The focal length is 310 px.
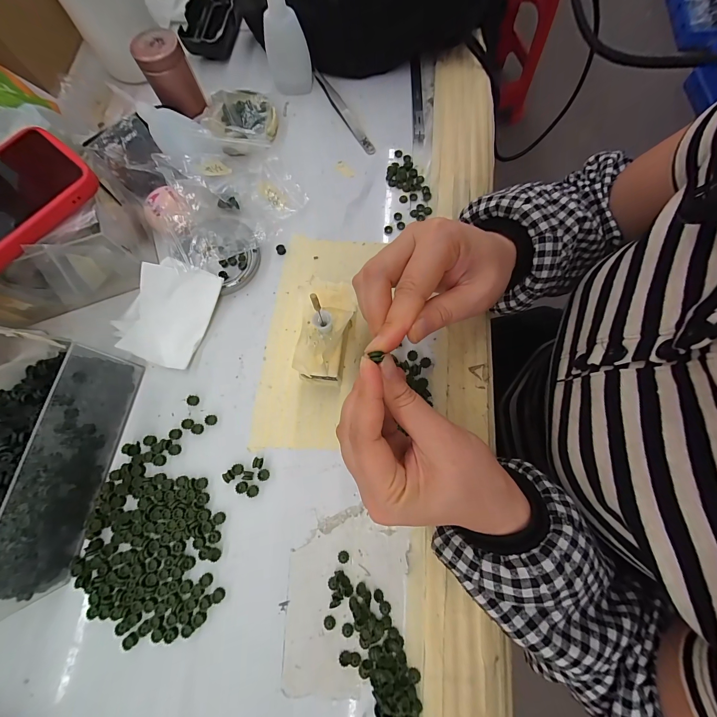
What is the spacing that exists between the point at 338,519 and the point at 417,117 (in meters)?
0.40

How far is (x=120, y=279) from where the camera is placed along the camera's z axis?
27.7cm

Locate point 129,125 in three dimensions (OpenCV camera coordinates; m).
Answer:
(-0.217, -0.220, 0.290)

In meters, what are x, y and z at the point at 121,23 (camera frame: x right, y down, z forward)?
(-0.247, -0.349, 0.319)

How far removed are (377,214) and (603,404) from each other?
0.809 feet

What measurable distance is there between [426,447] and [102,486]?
258 mm

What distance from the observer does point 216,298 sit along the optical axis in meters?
0.28

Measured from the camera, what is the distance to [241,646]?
21.8 centimetres

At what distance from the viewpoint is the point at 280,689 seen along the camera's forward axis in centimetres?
21.2

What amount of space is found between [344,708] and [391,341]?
0.25m

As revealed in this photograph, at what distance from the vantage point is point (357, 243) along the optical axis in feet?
0.98

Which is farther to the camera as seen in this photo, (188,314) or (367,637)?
(188,314)

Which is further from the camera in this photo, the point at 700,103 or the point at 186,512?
the point at 700,103

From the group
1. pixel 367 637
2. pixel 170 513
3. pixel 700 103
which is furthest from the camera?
pixel 700 103

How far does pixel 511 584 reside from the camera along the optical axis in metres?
0.17

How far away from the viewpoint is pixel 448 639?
210 millimetres

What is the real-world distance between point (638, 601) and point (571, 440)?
0.361 feet

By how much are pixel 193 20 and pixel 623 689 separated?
73.3cm

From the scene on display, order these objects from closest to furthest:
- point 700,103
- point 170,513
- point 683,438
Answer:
point 683,438 → point 170,513 → point 700,103

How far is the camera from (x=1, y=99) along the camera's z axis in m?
0.25

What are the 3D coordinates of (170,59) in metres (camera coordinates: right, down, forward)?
(-0.175, -0.279, 0.287)

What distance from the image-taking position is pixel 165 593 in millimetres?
224

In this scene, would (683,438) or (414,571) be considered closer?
(683,438)
